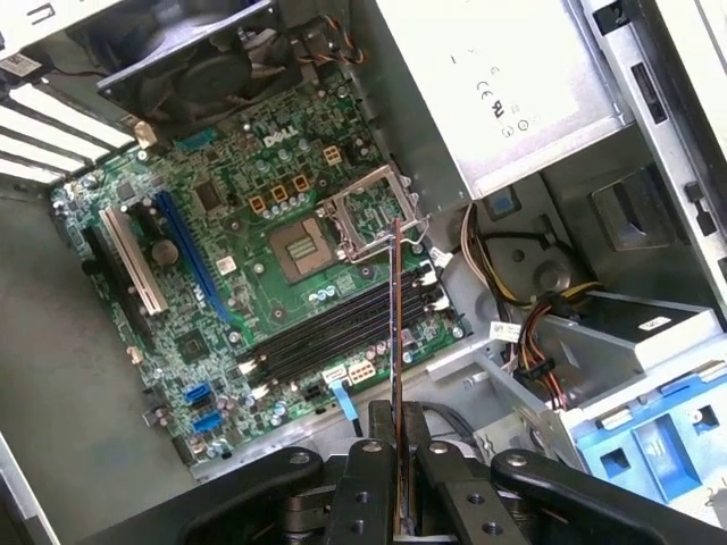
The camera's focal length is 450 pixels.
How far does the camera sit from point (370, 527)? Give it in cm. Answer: 7.7 centimeters.
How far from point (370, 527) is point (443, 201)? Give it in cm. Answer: 20.5 centimeters.
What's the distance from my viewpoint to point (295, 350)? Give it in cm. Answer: 34.4 centimeters.
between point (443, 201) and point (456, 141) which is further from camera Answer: Point (443, 201).
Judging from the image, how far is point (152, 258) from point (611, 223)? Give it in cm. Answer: 31.0 centimeters.
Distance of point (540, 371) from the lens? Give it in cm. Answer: 32.6 centimeters.
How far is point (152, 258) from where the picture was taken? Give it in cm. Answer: 34.5 centimeters.
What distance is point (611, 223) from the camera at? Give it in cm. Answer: 20.6 centimeters.
